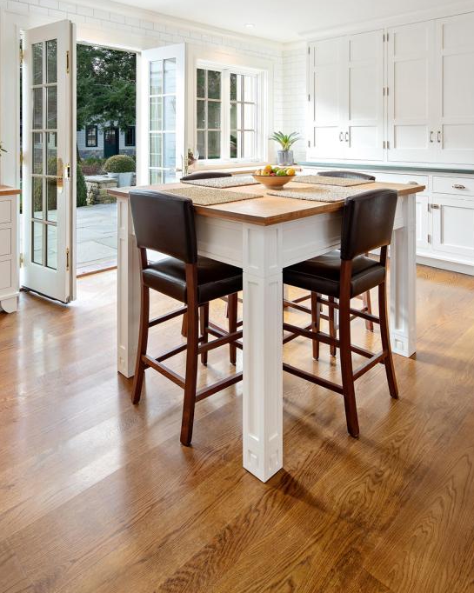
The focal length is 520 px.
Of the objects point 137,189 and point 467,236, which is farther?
point 467,236

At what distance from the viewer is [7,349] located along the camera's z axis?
10.3ft

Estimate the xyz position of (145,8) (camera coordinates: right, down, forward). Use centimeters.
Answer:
(-85, -267, 476)

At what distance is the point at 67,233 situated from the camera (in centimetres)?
399

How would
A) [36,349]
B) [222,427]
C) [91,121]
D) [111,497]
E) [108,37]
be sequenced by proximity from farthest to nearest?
1. [91,121]
2. [108,37]
3. [36,349]
4. [222,427]
5. [111,497]

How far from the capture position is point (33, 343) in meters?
3.24

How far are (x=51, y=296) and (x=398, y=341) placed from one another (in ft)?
8.74

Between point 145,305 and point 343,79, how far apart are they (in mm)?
4331

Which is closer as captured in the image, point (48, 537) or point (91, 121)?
point (48, 537)

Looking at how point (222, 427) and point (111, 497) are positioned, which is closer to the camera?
point (111, 497)

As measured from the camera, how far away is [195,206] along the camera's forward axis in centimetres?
203

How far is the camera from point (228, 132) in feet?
19.1

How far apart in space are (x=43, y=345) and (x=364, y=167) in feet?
12.7

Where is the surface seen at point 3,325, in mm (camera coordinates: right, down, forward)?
(-1615, 202, 3571)

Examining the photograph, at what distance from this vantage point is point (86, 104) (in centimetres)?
1071

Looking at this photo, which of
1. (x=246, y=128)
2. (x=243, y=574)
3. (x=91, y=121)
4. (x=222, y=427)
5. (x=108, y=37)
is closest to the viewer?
(x=243, y=574)

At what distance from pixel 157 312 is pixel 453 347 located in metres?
2.00

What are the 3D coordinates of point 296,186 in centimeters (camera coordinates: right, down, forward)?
(31, -59, 276)

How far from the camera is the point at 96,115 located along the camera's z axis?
1082 centimetres

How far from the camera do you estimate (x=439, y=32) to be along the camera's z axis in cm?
483

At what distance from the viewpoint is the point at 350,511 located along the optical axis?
177 cm

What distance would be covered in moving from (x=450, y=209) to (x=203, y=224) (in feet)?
12.0

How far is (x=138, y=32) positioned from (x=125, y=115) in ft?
21.2
